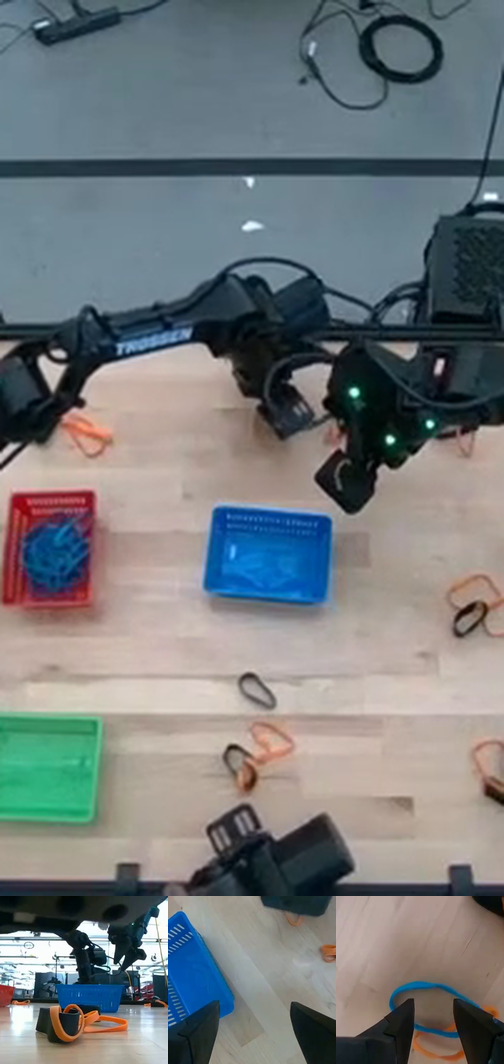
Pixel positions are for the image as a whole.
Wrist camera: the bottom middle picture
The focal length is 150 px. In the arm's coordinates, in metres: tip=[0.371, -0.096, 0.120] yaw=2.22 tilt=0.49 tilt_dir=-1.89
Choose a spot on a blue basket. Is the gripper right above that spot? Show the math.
Blue basket: at (176, 972)
Going straight down, the gripper lands at: (273, 996)
Error right in the picture ≈ -0.167 m
Error up in the picture ≈ 0.039 m
Picture right, in the arm's axes = (cos(yaw), sin(yaw)) = (cos(2.22), sin(2.22)) = (-0.605, 0.797)
Picture up, in the arm's axes = (-sin(yaw), cos(yaw)) = (-0.797, -0.605)
Move = error right × picture right + error up × picture up = -0.167 × (-0.605, 0.797) + 0.039 × (-0.797, -0.605) = (0.070, -0.157) m
New position = tip + move = (0.371, -0.096) + (0.070, -0.157) = (0.441, -0.253) m
Length of the move = √(0.070² + (-0.157)²) = 0.172 m
Lined up (within 0.02 m)? 0.172 ≥ 0.02, so no
